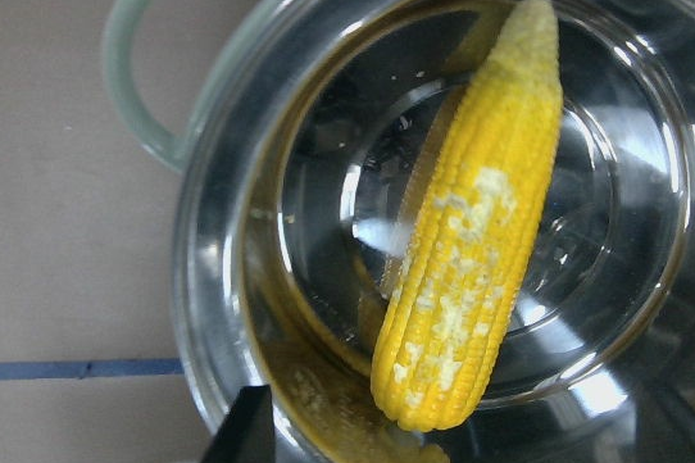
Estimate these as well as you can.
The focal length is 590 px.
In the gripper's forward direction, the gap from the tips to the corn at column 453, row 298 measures 0.071m.
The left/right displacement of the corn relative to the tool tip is 0.007m to the right.
